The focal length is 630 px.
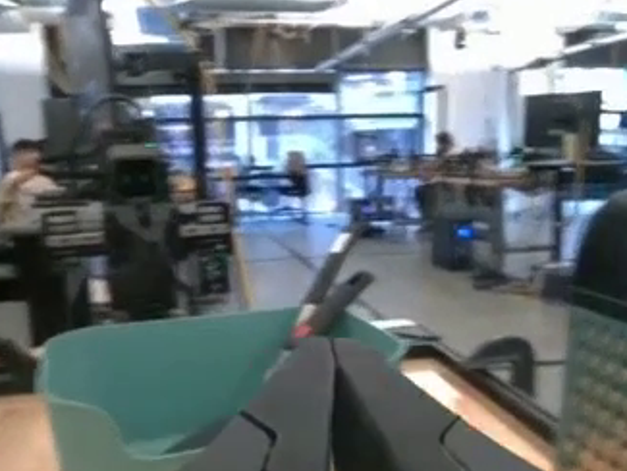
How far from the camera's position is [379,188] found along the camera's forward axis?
18.372 ft

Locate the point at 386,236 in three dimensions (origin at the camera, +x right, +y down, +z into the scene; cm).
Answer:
(64.5, 1.5, 563.5)

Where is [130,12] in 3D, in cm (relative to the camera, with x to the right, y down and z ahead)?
(-145.9, -176.4, 492.8)

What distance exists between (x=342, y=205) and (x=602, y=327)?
204.23 inches

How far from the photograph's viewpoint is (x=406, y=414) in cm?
7.5

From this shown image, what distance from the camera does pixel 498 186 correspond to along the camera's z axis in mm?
4701

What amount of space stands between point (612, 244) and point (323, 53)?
17.650ft

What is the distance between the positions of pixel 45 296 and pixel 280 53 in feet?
15.322

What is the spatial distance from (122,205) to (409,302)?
3.697 meters

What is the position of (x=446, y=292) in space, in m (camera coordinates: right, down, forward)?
(0.934, 0.407, 4.463)

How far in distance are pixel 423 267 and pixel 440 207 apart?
0.515m

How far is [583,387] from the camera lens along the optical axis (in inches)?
15.54

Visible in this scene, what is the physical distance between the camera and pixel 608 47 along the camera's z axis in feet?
17.787

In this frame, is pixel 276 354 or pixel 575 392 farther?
pixel 276 354

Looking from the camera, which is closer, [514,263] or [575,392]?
[575,392]

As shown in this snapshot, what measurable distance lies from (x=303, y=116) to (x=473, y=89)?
1.493m

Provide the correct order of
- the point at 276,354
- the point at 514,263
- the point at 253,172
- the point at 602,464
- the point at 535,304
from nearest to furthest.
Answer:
the point at 602,464 → the point at 276,354 → the point at 535,304 → the point at 514,263 → the point at 253,172

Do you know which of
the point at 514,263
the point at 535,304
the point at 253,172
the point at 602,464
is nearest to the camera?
the point at 602,464

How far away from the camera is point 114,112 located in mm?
1156

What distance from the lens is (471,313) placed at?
3.881 m

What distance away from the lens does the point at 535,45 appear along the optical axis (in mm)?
5481

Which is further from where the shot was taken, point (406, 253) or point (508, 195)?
point (406, 253)

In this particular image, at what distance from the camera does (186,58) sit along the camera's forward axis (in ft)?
5.061
